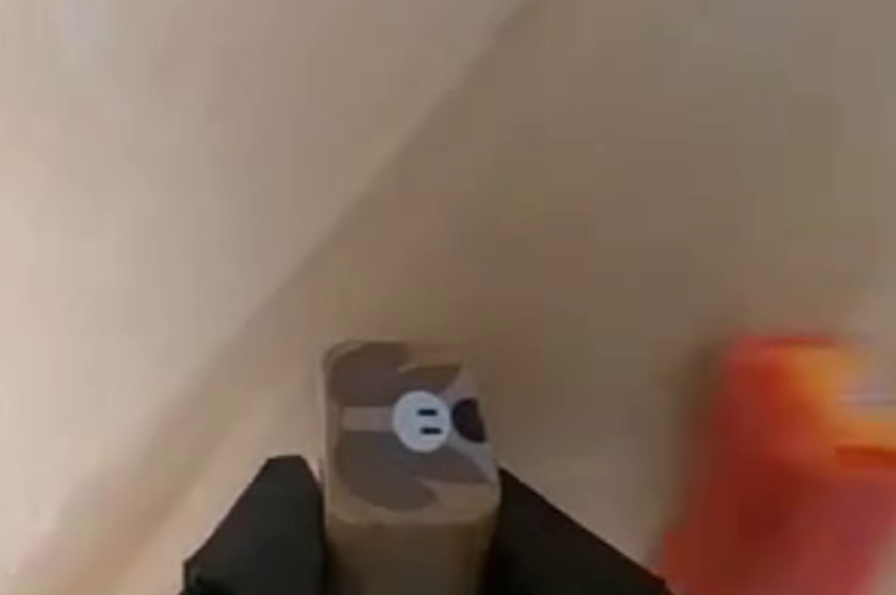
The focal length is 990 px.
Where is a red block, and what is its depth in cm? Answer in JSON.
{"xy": [788, 502], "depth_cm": 9.8}
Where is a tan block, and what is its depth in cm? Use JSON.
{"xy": [408, 508], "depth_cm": 8.5}
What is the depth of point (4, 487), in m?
0.131
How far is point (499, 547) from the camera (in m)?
0.089
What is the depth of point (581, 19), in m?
0.095
